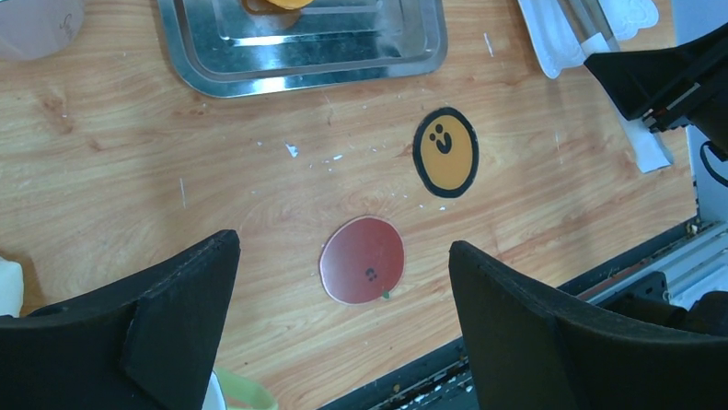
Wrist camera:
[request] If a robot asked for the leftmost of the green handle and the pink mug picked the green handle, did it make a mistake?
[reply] Yes
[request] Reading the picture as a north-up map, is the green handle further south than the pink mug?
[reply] Yes
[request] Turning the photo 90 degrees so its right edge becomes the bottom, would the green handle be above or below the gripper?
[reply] Above
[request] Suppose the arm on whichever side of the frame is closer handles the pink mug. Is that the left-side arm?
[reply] Yes
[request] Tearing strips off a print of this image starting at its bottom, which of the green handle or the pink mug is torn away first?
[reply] The green handle
